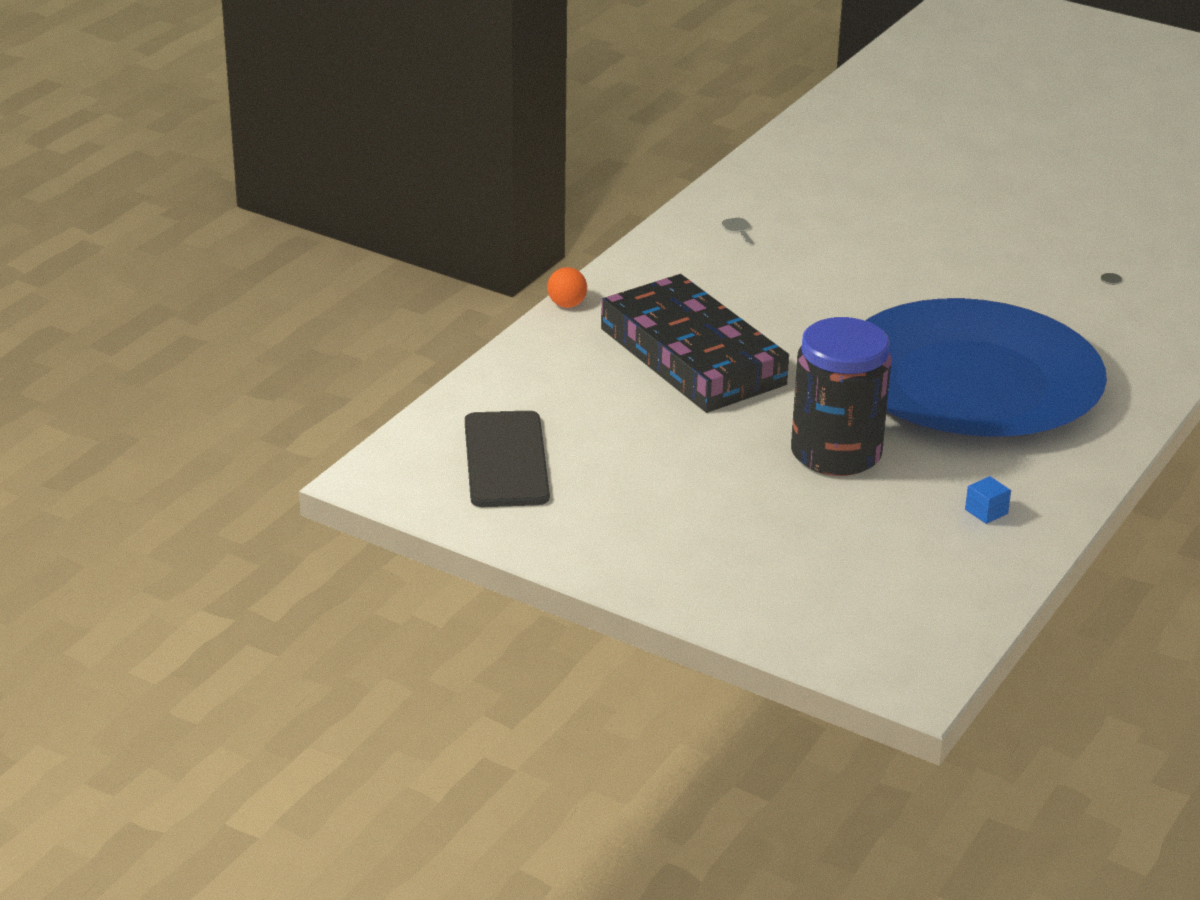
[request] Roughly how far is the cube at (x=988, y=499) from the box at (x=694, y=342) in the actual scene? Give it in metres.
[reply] 0.34 m
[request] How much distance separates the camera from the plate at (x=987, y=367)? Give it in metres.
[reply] 2.32 m
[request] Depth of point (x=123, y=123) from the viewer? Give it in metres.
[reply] 4.10 m
